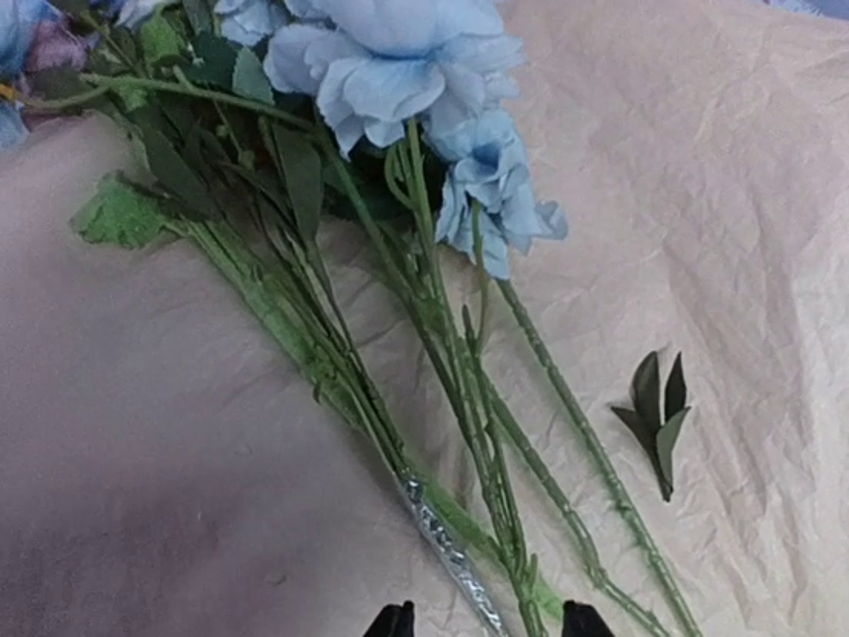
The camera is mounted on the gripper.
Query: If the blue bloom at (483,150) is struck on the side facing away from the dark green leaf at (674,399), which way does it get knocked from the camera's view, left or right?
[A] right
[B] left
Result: [A]
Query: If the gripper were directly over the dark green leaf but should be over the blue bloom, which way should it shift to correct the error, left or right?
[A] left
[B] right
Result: [A]
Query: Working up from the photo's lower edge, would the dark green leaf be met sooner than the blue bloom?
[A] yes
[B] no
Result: [A]
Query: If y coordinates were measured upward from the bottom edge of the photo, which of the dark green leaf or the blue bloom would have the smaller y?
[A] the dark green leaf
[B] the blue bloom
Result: [A]
